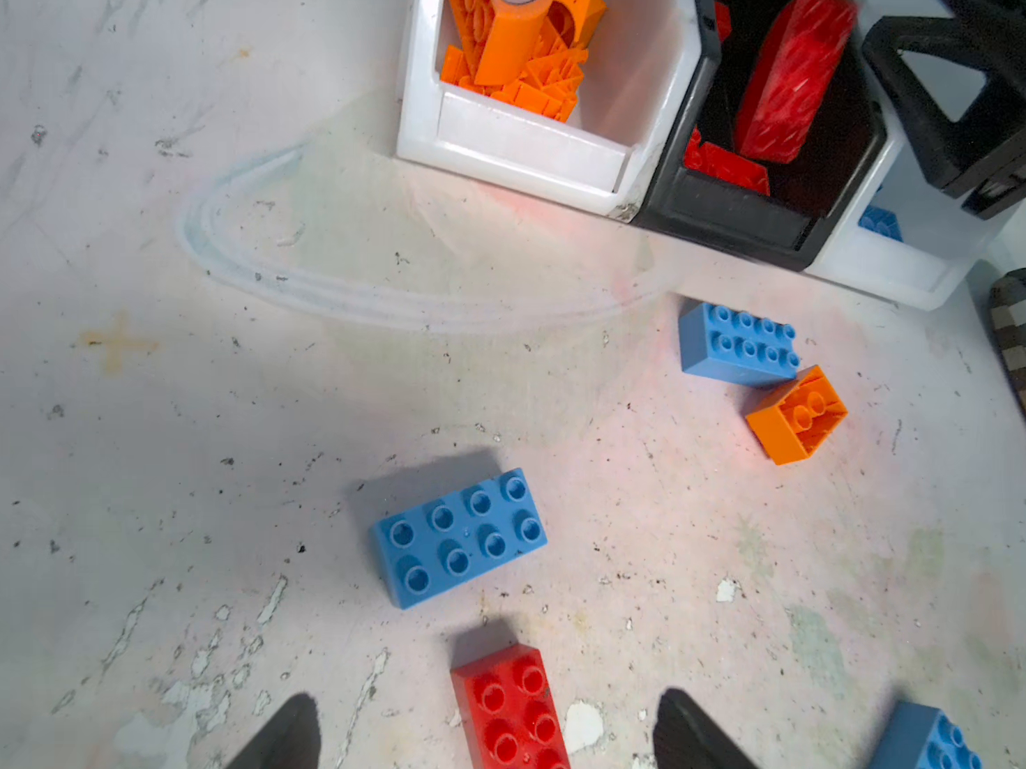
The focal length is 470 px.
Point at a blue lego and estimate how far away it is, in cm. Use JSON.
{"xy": [461, 535], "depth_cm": 17.9}
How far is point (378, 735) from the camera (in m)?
0.17
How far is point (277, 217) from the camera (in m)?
0.20
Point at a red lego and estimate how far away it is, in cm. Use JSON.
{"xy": [522, 765], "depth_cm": 16.6}
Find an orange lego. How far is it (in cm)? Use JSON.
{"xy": [801, 410], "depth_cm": 25.8}
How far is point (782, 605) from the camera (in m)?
0.25
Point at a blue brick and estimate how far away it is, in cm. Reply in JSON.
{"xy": [735, 346], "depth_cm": 25.2}
